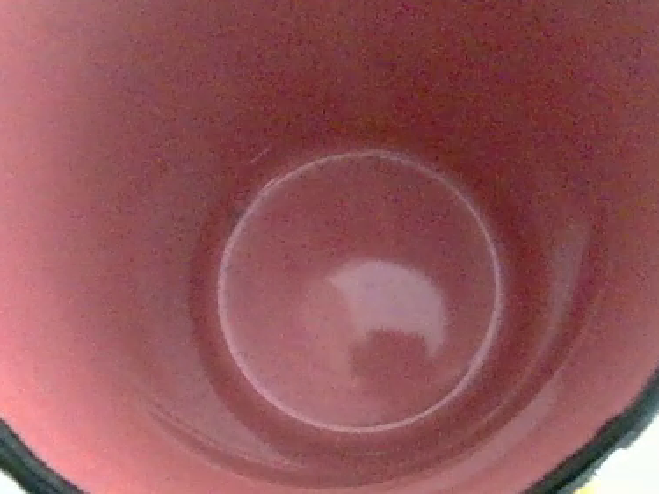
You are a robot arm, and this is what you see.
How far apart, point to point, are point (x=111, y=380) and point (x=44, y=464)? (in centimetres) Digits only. 3.1
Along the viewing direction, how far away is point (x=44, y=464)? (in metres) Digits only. 0.057
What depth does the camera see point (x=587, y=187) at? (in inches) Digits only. 3.7
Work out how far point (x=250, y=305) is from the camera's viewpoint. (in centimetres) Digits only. 13.5
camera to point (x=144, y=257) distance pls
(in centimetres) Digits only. 11.2
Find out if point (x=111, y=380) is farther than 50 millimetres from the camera Yes
